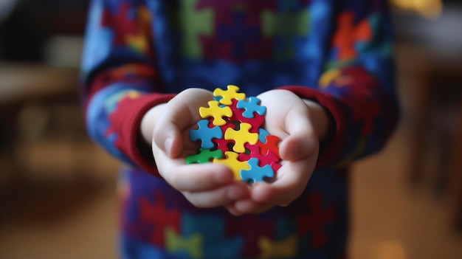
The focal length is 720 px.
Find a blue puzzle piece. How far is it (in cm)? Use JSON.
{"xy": [256, 172], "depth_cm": 59.3}
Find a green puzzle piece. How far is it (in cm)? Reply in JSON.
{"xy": [204, 156], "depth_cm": 60.5}
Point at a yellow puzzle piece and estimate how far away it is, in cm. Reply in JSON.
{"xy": [233, 164], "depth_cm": 59.5}
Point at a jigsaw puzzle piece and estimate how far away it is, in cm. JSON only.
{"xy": [258, 155], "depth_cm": 60.4}
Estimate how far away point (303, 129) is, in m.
0.612
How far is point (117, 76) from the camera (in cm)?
88.9
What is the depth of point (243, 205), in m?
0.584
